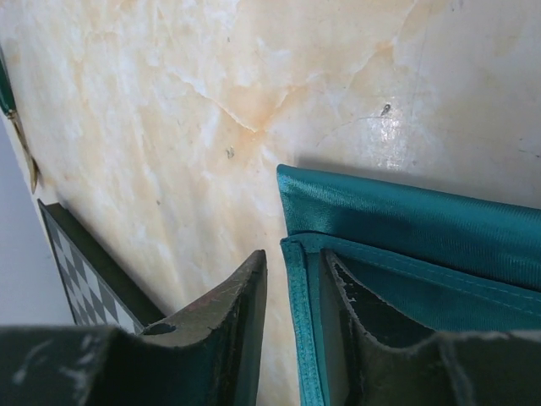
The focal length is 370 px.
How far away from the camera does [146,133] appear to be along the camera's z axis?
0.782ft

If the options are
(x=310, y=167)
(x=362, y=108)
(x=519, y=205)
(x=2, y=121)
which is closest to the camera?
(x=519, y=205)

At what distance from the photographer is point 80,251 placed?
1.245 feet

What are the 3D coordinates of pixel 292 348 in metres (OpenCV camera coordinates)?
(0.012, 0.078, 0.193)

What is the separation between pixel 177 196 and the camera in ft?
0.771

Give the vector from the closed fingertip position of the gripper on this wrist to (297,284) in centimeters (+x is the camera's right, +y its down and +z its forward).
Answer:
(0.2, 1.4, 0.8)

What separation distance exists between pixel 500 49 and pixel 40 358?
0.342 feet

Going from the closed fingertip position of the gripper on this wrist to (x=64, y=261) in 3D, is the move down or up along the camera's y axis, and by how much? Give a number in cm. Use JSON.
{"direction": "down", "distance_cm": 4.9}

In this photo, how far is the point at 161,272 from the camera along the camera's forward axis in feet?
0.975

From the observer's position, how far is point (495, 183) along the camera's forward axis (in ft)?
0.307

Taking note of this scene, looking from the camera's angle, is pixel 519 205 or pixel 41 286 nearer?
pixel 519 205

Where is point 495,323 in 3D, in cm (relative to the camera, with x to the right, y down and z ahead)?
(6.6, 3.5, 10.0)

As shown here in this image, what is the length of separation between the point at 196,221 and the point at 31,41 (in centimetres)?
26.5

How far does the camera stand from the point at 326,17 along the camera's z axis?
0.383 ft

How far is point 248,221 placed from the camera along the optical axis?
7.30 inches

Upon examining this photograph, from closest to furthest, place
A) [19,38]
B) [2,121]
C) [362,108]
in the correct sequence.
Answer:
[362,108]
[19,38]
[2,121]

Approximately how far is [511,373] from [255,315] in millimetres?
80

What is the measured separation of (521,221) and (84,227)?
1.414 ft

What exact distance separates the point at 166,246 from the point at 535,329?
0.761ft

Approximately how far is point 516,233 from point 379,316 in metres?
0.044

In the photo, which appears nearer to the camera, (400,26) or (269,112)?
(400,26)

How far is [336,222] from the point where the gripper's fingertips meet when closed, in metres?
0.025

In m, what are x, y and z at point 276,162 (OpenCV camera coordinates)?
(0.003, -0.017, 0.157)

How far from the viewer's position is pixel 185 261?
0.256 m

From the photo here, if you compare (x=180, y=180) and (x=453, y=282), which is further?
(x=180, y=180)

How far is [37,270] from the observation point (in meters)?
0.675

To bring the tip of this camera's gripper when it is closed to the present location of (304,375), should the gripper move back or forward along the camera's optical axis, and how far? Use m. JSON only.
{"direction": "forward", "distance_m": 0.027}
